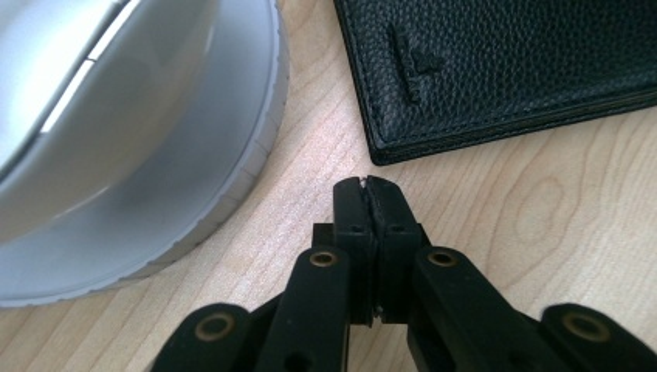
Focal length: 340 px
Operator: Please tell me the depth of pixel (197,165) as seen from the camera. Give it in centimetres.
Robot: Along the camera's viewing axis, pixel (197,165) is 11.0 centimetres out.
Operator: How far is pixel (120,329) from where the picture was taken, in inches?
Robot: From the viewpoint of this photo, pixel (120,329) is 4.5 inches away.
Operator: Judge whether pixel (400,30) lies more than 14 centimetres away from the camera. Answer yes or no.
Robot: no
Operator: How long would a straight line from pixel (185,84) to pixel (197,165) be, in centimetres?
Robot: The 3D distance between pixel (185,84) and pixel (197,165) comes to 4.0 centimetres.
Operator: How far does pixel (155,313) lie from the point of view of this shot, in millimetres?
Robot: Along the camera's viewing axis, pixel (155,313) is 116 millimetres out.
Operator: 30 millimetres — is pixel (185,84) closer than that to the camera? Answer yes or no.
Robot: no
